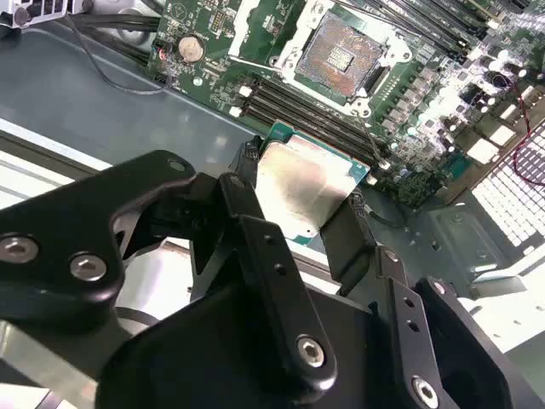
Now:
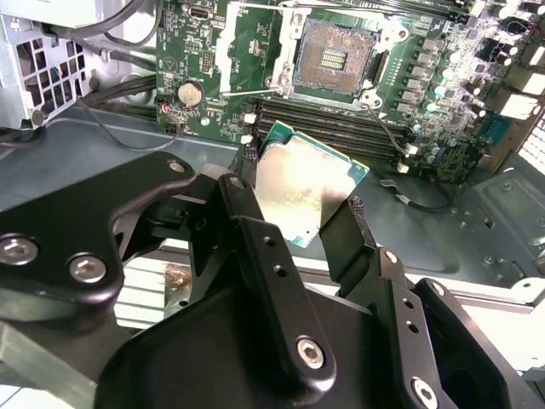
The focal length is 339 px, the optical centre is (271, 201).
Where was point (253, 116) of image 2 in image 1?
[249, 90]
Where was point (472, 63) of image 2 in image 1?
[455, 102]
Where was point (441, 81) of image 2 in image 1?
[426, 109]
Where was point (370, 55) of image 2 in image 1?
[372, 66]
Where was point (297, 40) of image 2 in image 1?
[312, 30]
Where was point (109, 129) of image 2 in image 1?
[95, 59]
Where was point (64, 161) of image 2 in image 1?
[38, 75]
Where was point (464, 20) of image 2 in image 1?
[462, 60]
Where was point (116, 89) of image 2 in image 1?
[111, 19]
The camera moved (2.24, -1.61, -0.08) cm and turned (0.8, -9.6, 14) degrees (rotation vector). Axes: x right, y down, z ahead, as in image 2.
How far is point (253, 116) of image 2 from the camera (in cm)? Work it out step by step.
Match in image 1: (249, 90)
Lens distortion: small
With the camera's turn undone = (249, 90) rotated by (-0.8, 9.6, -14) degrees = (280, 97)
Disparity in x = 280 - 253 = 27 px
Pixels from centre = 280 - 271 = 9 px
Depth = (focal length · move right - pixels from centre · move ahead) / disparity = (339 · 2.24 - 9 · (-0.08)) / 27 = (759.36 - (-0.72)) / 27 = 760.08 / 27 = 28.2 cm
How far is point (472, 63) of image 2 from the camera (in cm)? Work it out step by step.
Match in image 1: (455, 102)
Lens distortion: small
With the camera's turn undone = (455, 102) rotated by (-0.8, 9.6, -14) degrees = (501, 44)
Disparity in x = 501 - 472 = 29 px
Pixels from centre = 501 - 271 = 230 px
Depth = (focal length · move right - pixels from centre · move ahead) / disparity = (339 · 2.24 - 230 · (-0.08)) / 29 = (759.36 - (-18.4)) / 29 = 777.76 / 29 = 26.8 cm
